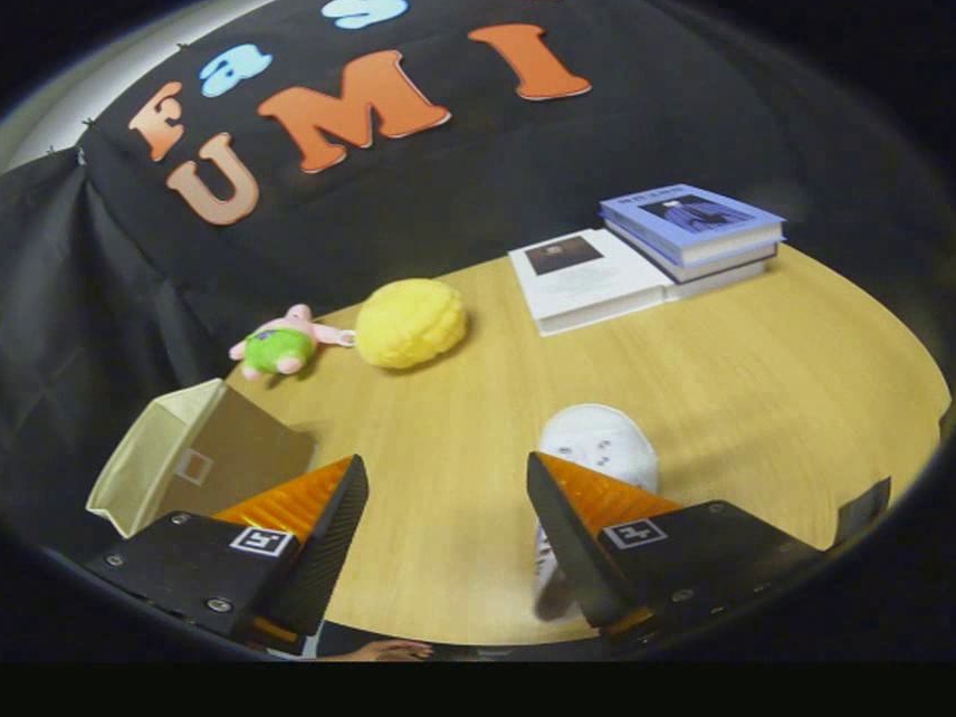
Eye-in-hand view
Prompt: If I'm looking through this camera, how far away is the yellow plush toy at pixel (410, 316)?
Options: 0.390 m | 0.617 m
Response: 0.390 m

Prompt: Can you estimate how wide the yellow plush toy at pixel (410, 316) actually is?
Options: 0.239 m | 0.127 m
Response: 0.127 m

